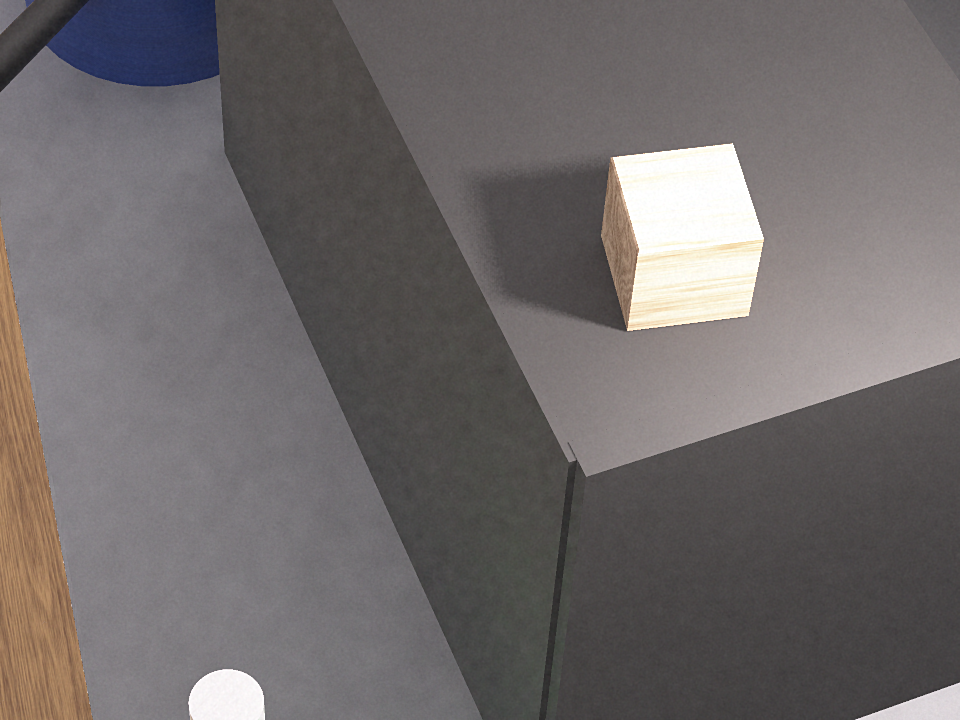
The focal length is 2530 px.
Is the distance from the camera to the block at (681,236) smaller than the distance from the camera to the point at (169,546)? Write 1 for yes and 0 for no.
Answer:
1
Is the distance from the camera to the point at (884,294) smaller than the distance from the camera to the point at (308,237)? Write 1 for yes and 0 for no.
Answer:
1
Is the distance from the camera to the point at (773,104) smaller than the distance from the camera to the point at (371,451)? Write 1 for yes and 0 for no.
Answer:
1
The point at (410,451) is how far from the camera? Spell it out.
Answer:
One hundred twenty-five centimetres.
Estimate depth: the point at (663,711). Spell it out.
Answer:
One hundred eighteen centimetres.
